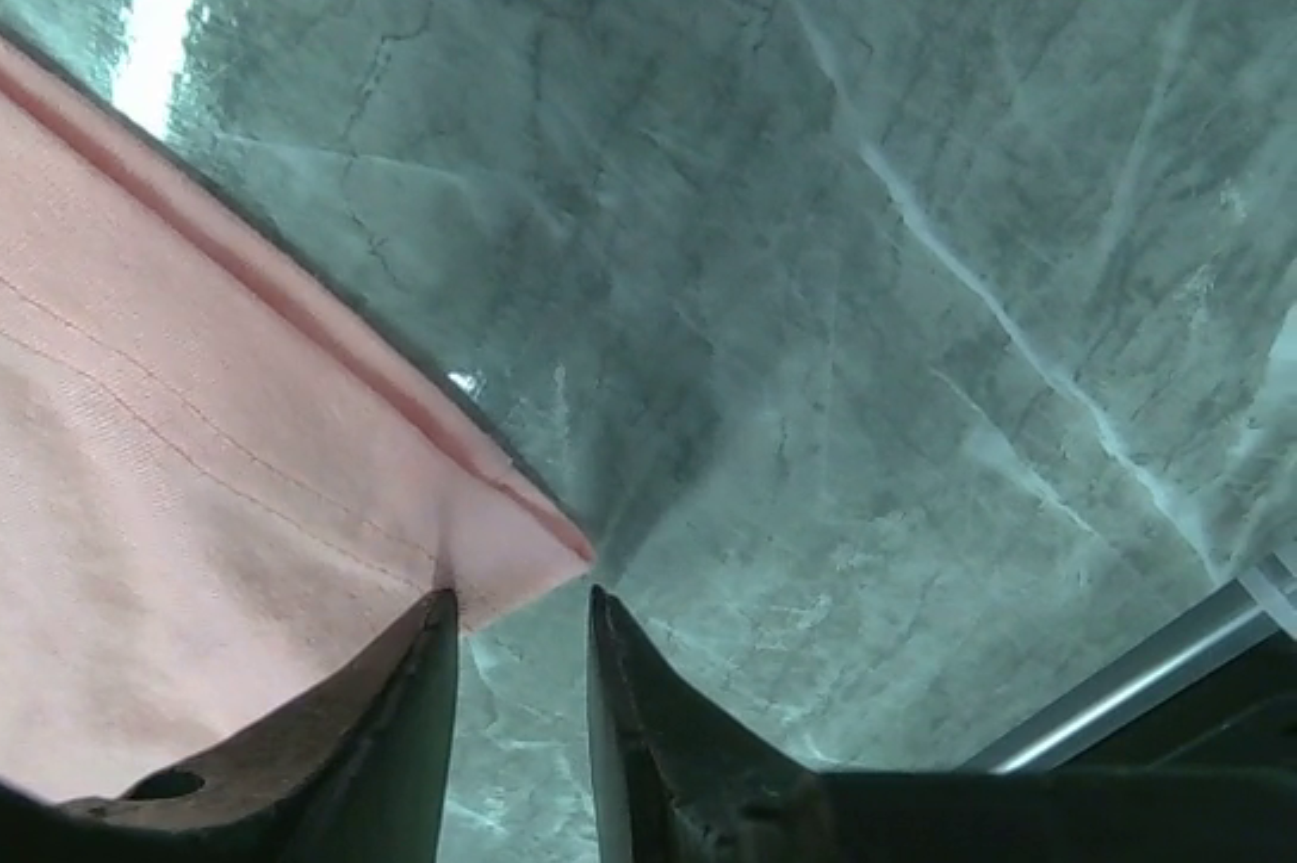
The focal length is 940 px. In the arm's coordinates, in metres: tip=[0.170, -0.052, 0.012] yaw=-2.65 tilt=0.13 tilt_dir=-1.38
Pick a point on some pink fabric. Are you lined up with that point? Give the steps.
Pink fabric: at (113, 485)
Going straight down, the gripper lands at: (519, 587)
Offset right in the image ≈ -0.057 m
Offset up in the image ≈ 0.026 m
Image right, in the arm's axes = (cos(yaw), sin(yaw)) = (cos(-2.65), sin(-2.65)) = (-0.882, -0.472)
Image up, in the arm's axes = (-sin(yaw), cos(yaw)) = (0.472, -0.882)
Move = offset right × image right + offset up × image up = -0.057 × (-0.882, -0.472) + 0.026 × (0.472, -0.882) = (0.063, 0.004) m
Goal = tip + move = (0.170, -0.052) + (0.063, 0.004) = (0.233, -0.048) m
Length of the move = √(0.063² + 0.004²) = 0.063 m
Lined up (within 0.02 m)? 0.063 ≥ 0.02, so no
